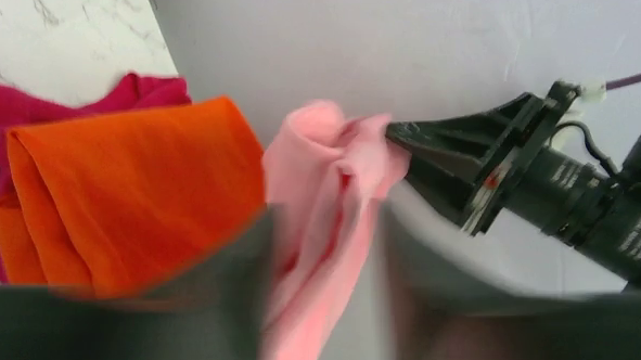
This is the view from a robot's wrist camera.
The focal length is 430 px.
the pink cloth at (5, 107) side-to-side offset relative to the gripper - left 15.4 cm
jaw tips to the pink cloth at (5, 107) forward along the approach axis - 6.7 cm
